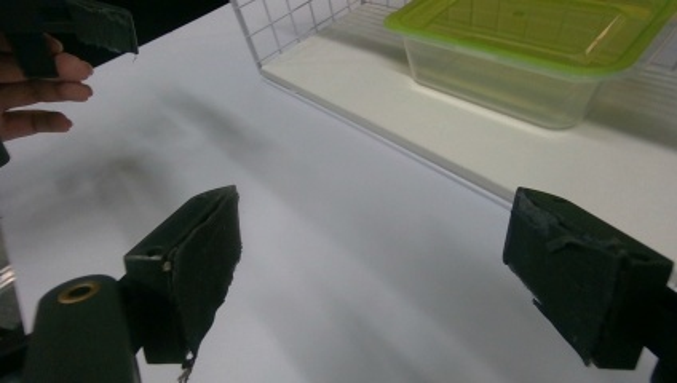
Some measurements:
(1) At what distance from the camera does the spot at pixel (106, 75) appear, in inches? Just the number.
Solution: 16.9
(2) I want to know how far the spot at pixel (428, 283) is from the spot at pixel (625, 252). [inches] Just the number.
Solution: 5.1
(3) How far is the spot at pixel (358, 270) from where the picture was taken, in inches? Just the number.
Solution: 7.7
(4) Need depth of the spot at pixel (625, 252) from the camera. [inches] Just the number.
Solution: 2.4
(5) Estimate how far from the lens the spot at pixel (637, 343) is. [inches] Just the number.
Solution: 2.5
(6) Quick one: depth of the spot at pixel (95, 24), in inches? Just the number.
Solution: 8.2
